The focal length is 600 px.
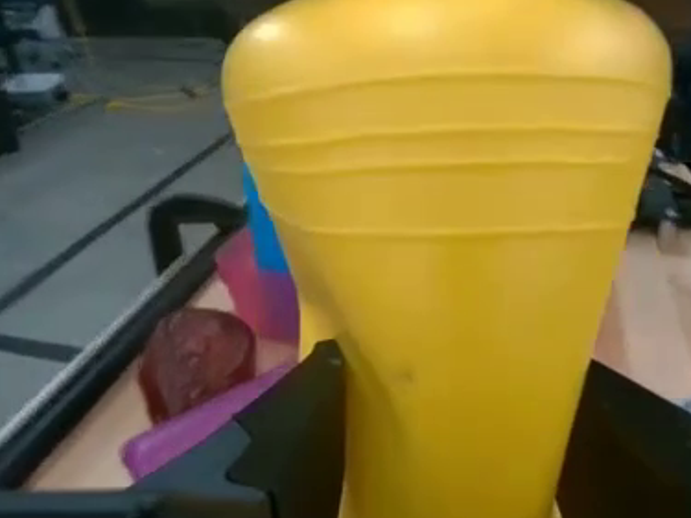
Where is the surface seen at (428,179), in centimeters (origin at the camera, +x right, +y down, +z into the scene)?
(1.0, -1.0, 7.4)

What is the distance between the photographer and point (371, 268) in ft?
0.27

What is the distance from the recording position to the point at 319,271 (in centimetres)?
8.9

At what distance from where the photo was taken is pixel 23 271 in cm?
225.8

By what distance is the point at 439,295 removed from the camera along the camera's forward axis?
78 mm

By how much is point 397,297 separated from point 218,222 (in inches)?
20.75

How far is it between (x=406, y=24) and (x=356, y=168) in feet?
0.06

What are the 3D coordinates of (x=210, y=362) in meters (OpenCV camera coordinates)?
(-0.078, 0.061, 0.358)

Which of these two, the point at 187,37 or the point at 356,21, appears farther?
the point at 187,37

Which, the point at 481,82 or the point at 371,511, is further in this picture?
the point at 371,511

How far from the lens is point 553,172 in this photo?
71mm

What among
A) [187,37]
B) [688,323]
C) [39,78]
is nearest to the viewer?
[688,323]

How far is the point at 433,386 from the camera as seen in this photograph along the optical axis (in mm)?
82

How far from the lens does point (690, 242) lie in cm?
55.7

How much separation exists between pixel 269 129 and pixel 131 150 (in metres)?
3.48

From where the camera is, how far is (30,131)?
12.065ft

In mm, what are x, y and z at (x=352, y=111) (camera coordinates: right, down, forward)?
(1, -18, 74)

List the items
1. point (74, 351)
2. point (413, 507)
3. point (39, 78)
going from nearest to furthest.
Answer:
1. point (413, 507)
2. point (74, 351)
3. point (39, 78)

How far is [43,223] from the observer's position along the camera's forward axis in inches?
102.07

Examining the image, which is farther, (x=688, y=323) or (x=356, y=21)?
(x=688, y=323)

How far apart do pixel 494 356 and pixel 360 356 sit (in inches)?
0.79

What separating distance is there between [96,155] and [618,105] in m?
3.50

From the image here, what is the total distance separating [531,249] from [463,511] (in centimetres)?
4.2
